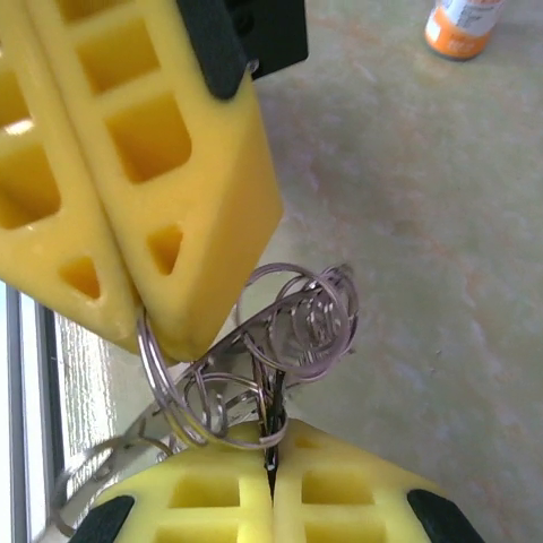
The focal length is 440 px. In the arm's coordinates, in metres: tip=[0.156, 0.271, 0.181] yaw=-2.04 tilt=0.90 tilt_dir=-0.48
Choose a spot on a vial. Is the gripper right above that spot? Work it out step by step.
Vial: pixel (458, 27)
Going straight down, the gripper lands at: (269, 476)
Offset right in the picture ≈ 0.161 m
Offset up in the picture ≈ 0.322 m
Picture right, in the arm's axes = (cos(yaw), sin(yaw)) = (cos(-2.04), sin(-2.04)) = (-0.452, -0.892)
Picture up, in the arm's axes = (-sin(yaw), cos(yaw)) = (0.892, -0.452)
Move = offset right × picture right + offset up × picture up = 0.161 × (-0.452, -0.892) + 0.322 × (0.892, -0.452) = (0.214, -0.289) m
New position = tip + move = (0.156, 0.271) + (0.214, -0.289) = (0.370, -0.018) m
Distance to move = √(0.214² + (-0.289)²) = 0.360 m
Lined up (within 0.02 m)? 0.360 ≥ 0.02, so no
